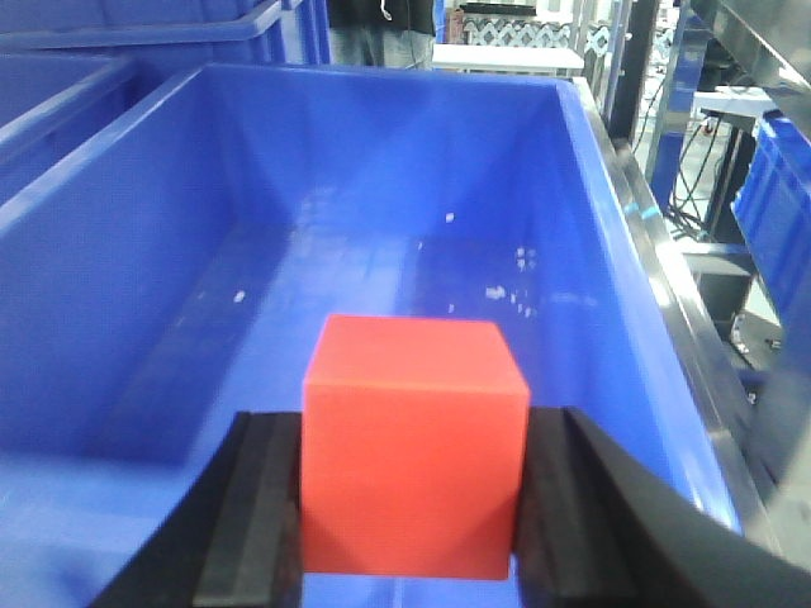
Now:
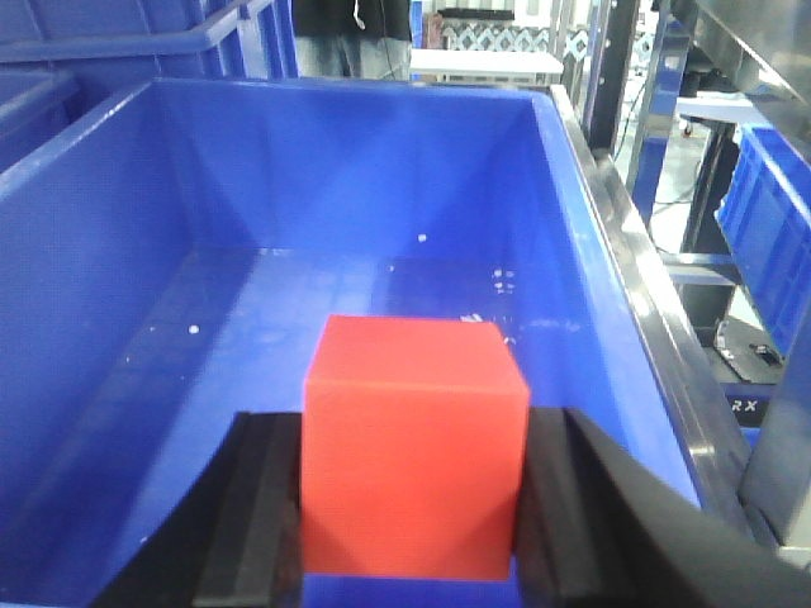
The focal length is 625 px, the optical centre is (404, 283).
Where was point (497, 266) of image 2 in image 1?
[519, 245]
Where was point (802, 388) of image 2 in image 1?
[800, 345]
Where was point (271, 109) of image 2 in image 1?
[312, 94]
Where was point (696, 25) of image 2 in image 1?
[715, 20]
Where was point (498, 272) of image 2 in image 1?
[521, 251]
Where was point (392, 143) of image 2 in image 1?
[424, 127]
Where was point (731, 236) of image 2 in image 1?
[747, 226]
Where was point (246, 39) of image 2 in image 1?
[288, 29]
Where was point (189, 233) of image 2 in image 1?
[232, 210]
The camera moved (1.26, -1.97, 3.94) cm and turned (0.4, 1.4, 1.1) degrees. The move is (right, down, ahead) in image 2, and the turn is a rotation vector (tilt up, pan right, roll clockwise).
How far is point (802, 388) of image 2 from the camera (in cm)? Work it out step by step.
Match in image 1: (800, 345)
Lens distortion: small
Corrected for the turn = (800, 345) rotated by (-0.4, -1.4, -1.1) degrees = (780, 341)
Disparity in y = 341 − 388 = -47 px
Pixels from centre = 341 − 283 = 58 px
Depth = (focal length × move down − pixels from centre × move ahead) ÷ disparity = (625 × (-1.97) − 58 × 3.94) ÷ (-47) = (-1231.25 − 228.52) ÷ (-47) = -1459.77 ÷ (-47) = 31.1 cm
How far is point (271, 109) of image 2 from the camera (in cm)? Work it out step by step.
Match in image 1: (312, 94)
Lens distortion: small
Corrected for the turn = (312, 94) rotated by (-0.4, -1.4, -1.1) degrees = (293, 100)
Disparity in x = 293 − 271 = 22 px
Pixels from centre = 293 − 404 = -111 px
Depth = (focal length × move right − pixels from centre × move ahead) ÷ disparity = (625 × 1.26 − (-111) × 3.94) ÷ 22 = (787.5 − (-437.34)) ÷ 22 = 1224.84 ÷ 22 = 55.7 cm
